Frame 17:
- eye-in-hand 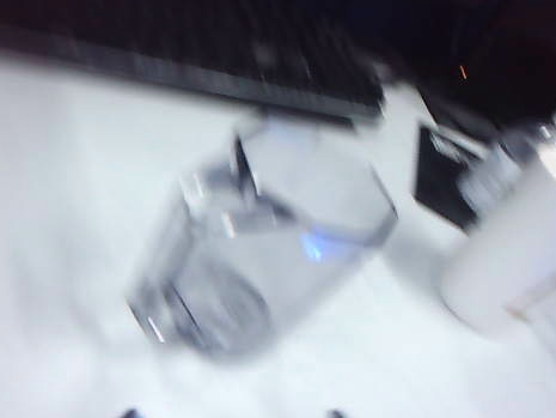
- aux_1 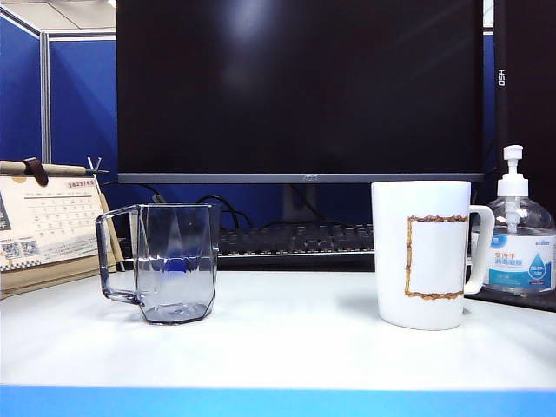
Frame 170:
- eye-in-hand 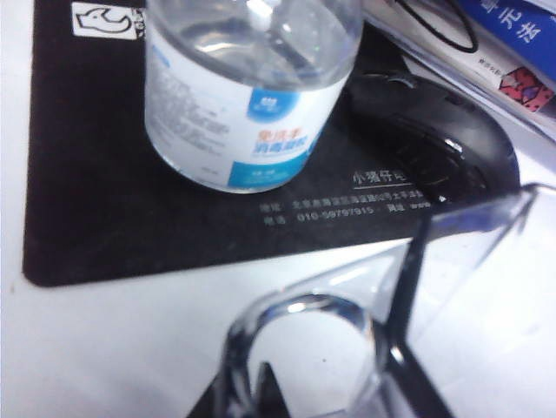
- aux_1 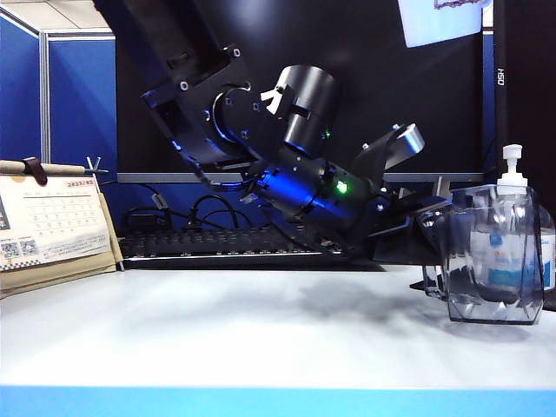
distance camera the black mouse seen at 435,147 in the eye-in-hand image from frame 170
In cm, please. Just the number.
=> 21.6
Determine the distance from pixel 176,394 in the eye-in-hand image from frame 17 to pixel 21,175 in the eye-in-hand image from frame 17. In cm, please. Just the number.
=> 14.7
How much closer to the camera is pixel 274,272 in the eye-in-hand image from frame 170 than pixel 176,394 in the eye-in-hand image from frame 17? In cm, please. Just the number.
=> 7.4
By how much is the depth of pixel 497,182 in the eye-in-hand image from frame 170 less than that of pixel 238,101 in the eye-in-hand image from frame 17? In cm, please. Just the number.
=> 25.9
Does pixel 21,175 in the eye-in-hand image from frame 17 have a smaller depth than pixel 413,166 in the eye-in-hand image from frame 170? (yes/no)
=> no
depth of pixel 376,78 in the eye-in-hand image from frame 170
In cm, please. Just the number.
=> 23.9
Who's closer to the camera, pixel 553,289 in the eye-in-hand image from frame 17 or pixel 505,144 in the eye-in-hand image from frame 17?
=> pixel 553,289 in the eye-in-hand image from frame 17
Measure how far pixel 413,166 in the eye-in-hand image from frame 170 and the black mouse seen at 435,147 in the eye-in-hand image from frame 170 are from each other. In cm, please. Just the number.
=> 1.7
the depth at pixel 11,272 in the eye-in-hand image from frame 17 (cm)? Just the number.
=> 25.1
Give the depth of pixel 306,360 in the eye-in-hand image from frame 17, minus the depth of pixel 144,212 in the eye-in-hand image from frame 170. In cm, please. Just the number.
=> 12.8
